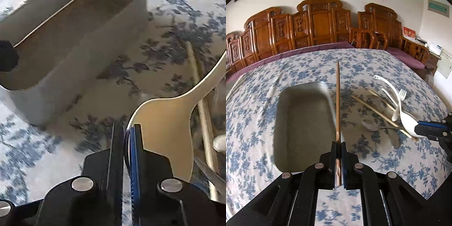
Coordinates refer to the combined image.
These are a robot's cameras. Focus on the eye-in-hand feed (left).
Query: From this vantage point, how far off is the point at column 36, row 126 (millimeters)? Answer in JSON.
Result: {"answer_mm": 259}
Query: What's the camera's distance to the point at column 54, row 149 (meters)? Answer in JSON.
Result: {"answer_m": 0.242}
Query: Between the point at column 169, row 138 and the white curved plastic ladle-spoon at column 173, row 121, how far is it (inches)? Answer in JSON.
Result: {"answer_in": 0.4}
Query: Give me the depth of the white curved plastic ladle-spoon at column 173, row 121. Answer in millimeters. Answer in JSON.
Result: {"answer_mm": 155}
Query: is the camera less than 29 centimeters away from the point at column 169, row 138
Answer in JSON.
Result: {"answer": true}
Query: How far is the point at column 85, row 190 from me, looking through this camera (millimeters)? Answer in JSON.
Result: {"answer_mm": 82}
